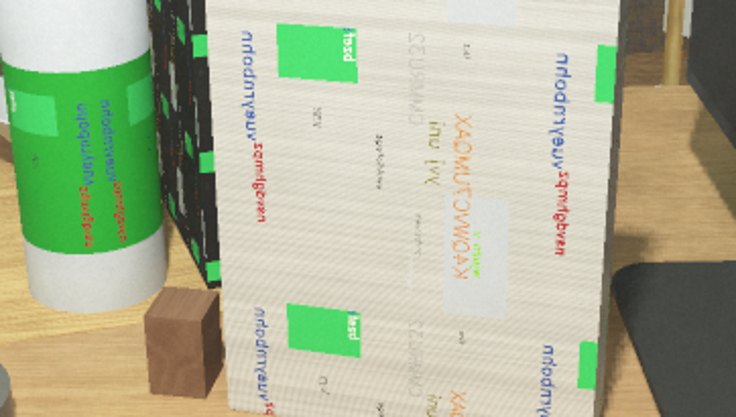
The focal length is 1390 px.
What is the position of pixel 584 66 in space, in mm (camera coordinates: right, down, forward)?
(96, -63, 619)

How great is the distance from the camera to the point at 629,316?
82.0 centimetres

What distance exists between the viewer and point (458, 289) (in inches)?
26.84

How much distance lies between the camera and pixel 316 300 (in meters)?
0.71

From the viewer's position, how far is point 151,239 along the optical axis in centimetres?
85.1

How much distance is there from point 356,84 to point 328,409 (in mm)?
183

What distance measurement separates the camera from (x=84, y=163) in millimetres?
804

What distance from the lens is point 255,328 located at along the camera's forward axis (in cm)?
72.3

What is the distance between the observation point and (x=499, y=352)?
2.264 ft

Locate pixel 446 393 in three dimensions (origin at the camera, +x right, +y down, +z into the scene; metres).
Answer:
(0.040, 0.094, 0.708)

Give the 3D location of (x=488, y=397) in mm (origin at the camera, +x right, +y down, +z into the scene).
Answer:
(61, 95, 702)

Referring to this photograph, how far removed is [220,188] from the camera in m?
0.69

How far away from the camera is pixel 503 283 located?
0.67 meters
